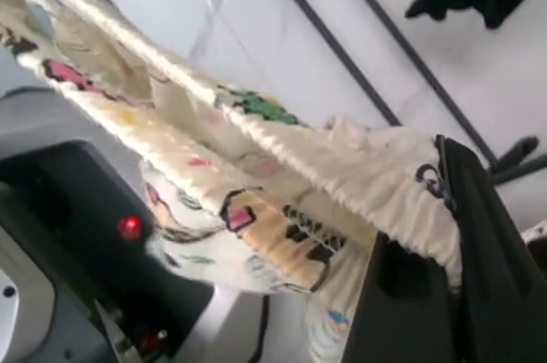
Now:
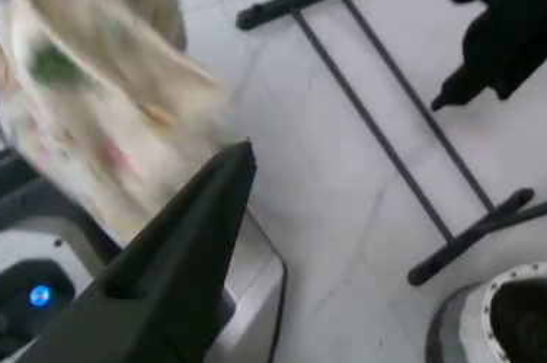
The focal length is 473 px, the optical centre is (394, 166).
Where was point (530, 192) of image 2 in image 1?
[534, 141]
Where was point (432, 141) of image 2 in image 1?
[424, 90]
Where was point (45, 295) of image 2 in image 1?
out of view
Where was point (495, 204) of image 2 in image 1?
[497, 155]
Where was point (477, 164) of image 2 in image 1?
[475, 114]
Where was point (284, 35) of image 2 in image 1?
out of view
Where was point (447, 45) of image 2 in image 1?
out of view
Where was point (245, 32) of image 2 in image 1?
out of view
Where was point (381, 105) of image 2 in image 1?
[366, 52]
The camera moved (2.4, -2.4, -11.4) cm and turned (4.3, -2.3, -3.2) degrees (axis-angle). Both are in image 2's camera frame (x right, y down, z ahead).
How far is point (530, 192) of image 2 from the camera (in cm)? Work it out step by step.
In image 1: (534, 141)
Lens distortion: small
With the camera's turn undone = (534, 141) rotated by (-4.3, 2.3, 3.2) degrees = (555, 185)
Shift in x = 555 - 530 = 25 px
Pixels from centre = 555 - 394 = 161 px
Depth = (focal length · move right - pixels from centre · move ahead) / shift = (473 · 2.4 - 161 · (-11.4)) / 25 = (1135.2 - (-1835.4)) / 25 = 2970.6 / 25 = 118.8 cm
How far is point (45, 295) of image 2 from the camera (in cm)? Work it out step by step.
In image 1: out of view, so can't triangulate
Estimated depth ≈ 43.5 cm
